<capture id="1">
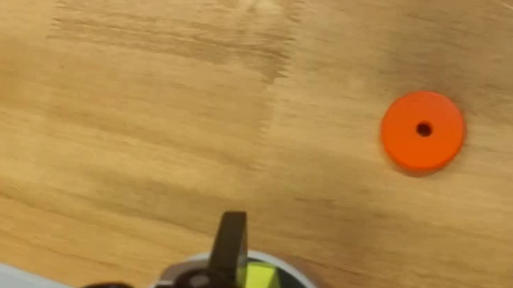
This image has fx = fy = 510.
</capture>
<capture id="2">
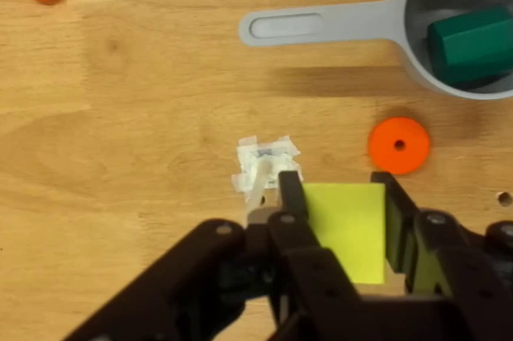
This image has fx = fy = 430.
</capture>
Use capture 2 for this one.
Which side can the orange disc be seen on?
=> right
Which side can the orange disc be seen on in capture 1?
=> right
